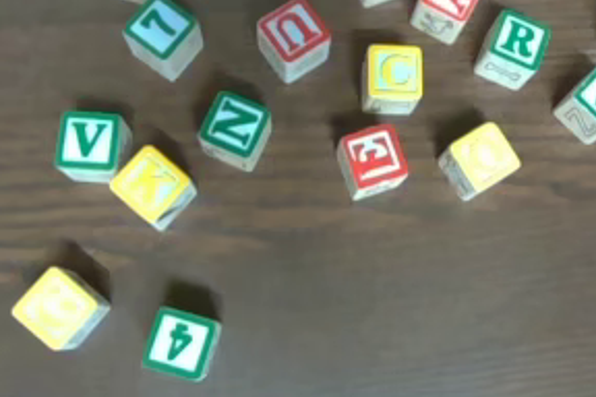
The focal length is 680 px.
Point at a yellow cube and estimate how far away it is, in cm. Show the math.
Position in the image: (156, 189)
Edges: (128, 162), (178, 212)
Apparent size = √((178 - 128)² + (212 - 162)²) = 71 px
Actual size ≈ 3.5 cm
Depth = focal length × actual size / apparent size = 680 × 3.5 / 71 = 33.5 cm
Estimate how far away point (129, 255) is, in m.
0.363
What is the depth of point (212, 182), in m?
0.375
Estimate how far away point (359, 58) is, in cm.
39.7
